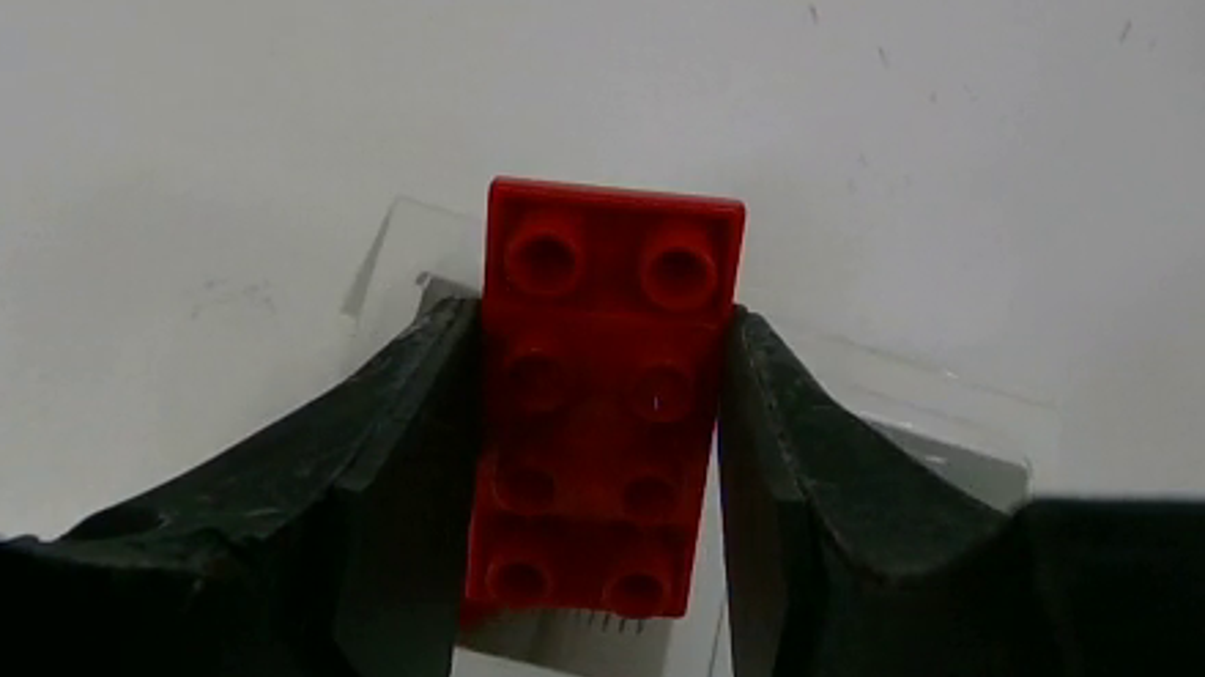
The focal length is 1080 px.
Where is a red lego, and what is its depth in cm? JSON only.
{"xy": [606, 283], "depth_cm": 14.1}
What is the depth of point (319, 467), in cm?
8.8
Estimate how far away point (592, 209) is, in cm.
13.8
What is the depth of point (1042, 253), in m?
0.47
